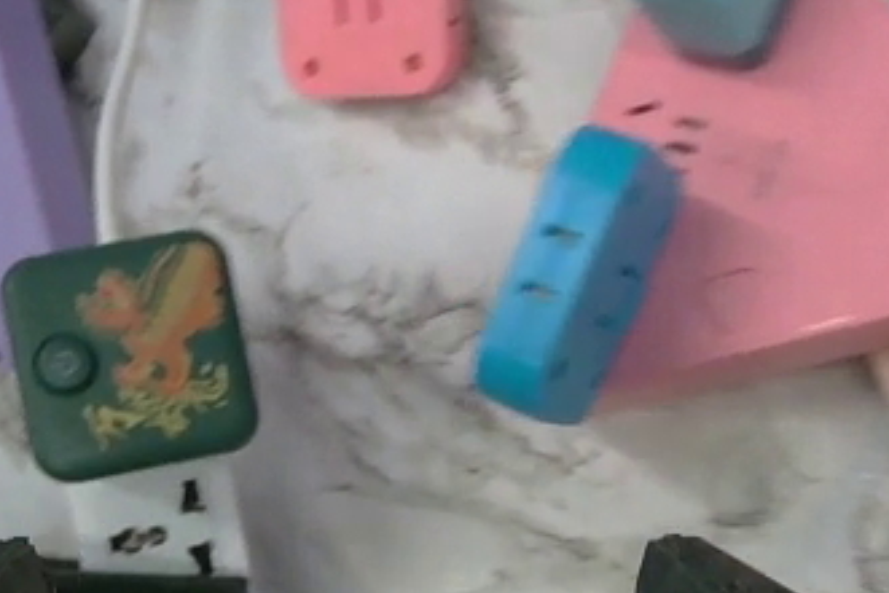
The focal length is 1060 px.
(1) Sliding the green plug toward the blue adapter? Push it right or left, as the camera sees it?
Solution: right
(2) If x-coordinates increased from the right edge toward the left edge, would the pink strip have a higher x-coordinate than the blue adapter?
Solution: no
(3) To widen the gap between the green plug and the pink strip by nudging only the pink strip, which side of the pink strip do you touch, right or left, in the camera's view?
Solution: left
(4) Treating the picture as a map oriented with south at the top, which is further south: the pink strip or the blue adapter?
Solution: the pink strip
